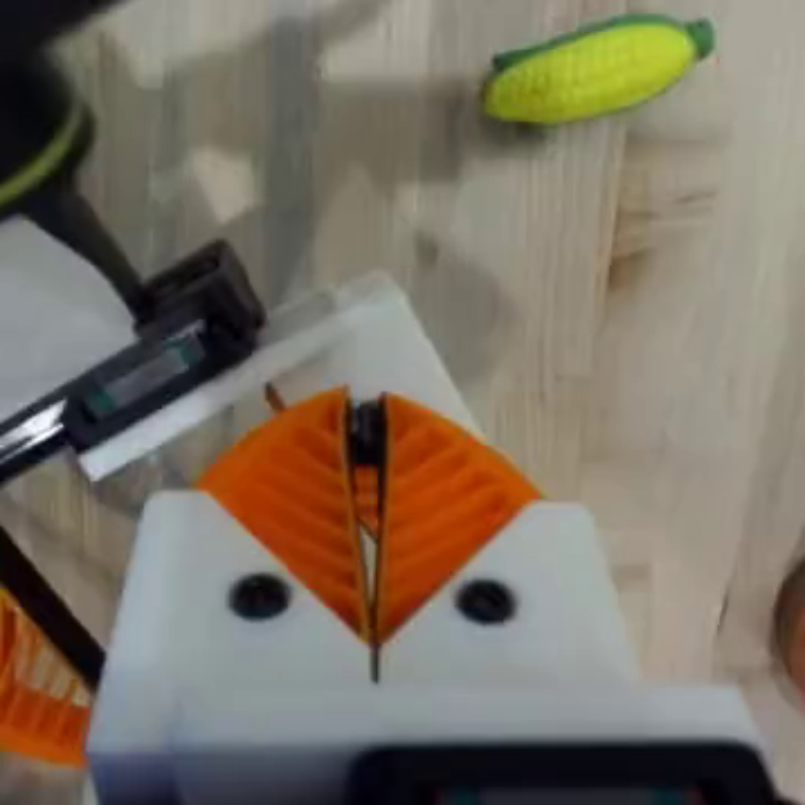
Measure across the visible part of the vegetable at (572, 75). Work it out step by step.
Real span: about 9.5 cm
Edge pixels: (481, 100), (716, 38)
Span in pixels = sqrt((716 - 481)^2 + (100 - 38)^2) = 243 px
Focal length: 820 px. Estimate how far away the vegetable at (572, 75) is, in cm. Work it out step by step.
Distance = focal length * real span / span in pixels = 820 * 9.5 / 243 = 32.1 cm
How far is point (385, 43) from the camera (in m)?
0.346
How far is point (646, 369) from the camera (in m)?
0.399
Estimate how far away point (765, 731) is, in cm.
47.2
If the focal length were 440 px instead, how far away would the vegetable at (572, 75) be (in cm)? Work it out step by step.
Distance = focal length * real span / span in pixels = 440 * 9.5 / 243 = 17.2 cm
